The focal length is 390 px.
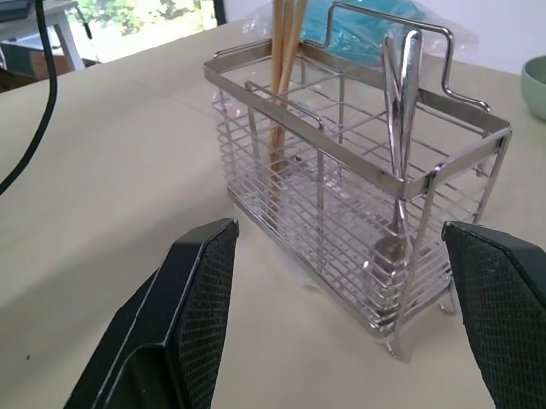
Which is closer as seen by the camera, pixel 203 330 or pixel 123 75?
pixel 203 330

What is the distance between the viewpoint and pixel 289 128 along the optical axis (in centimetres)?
23.4

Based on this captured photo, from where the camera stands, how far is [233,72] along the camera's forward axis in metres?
0.317

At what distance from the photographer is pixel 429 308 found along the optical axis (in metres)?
0.271

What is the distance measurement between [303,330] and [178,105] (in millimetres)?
410

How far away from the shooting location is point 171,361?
58 millimetres

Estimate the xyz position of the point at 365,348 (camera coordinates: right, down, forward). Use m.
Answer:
(0.061, 0.095, 0.255)

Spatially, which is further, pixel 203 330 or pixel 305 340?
pixel 305 340

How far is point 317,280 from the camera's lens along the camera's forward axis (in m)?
0.302

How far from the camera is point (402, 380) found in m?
0.234

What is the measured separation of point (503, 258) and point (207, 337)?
5.7 centimetres

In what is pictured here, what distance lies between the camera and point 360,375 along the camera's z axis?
241 mm

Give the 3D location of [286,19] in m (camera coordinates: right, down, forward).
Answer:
(0.011, -0.150, 0.319)

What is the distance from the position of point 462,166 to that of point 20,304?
326 millimetres

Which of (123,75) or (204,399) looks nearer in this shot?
(204,399)

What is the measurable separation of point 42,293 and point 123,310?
0.305 metres

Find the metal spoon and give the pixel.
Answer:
(402, 102)

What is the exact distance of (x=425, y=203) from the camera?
0.601 feet
